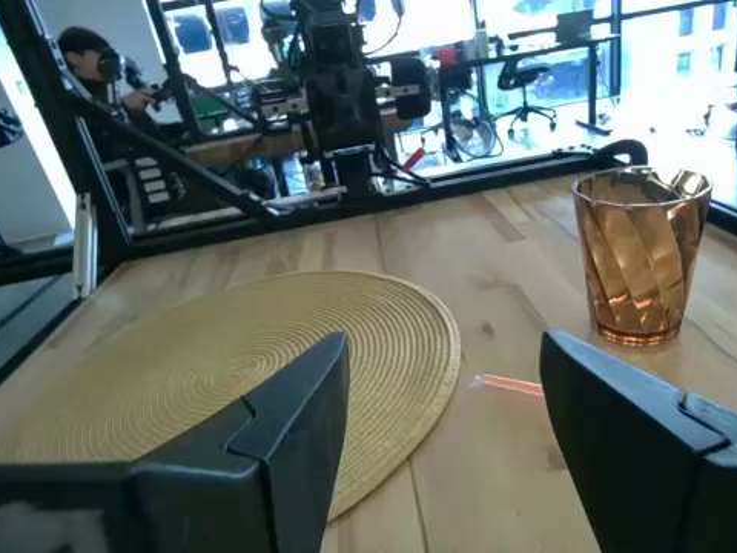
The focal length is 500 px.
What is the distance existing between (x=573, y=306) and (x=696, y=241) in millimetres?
117

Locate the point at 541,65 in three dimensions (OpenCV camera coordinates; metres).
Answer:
(1.450, -1.771, 4.060)

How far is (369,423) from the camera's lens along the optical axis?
33.3 cm

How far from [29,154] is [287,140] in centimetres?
377.2

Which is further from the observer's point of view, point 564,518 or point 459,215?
point 459,215

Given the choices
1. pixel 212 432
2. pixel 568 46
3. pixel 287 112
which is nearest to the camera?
pixel 212 432

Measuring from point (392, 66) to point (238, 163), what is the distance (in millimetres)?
1254

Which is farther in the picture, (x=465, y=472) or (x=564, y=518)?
(x=465, y=472)

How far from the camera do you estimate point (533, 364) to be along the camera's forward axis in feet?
1.164

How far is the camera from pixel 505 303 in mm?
440

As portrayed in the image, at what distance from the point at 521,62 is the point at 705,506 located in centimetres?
454.1

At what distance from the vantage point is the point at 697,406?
0.070m

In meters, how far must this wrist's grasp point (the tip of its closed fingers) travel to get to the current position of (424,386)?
0.254

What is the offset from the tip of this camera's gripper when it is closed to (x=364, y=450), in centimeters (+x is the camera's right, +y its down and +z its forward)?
(-2.1, 9.0, 20.4)

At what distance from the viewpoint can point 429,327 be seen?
0.423 meters

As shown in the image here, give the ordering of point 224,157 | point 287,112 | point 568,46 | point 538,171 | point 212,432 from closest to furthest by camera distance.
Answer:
1. point 212,432
2. point 287,112
3. point 538,171
4. point 224,157
5. point 568,46

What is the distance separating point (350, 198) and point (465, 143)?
11.572ft

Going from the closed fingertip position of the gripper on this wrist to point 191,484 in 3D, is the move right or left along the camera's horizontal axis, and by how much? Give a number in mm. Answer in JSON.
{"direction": "left", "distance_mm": 34}

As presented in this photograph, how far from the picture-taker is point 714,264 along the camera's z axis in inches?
16.67

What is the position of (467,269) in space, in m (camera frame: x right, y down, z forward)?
(0.104, -0.007, 0.516)

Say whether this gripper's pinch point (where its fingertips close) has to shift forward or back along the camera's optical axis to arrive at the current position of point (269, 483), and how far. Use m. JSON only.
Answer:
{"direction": "back", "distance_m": 0.047}

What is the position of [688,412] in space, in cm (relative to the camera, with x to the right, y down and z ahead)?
(4.6, 2.0, 6.8)

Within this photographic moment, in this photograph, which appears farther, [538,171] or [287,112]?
[538,171]

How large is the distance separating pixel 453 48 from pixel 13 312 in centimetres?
391.1

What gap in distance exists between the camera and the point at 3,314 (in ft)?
2.132

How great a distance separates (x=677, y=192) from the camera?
34.1 centimetres

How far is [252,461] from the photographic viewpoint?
0.058 metres
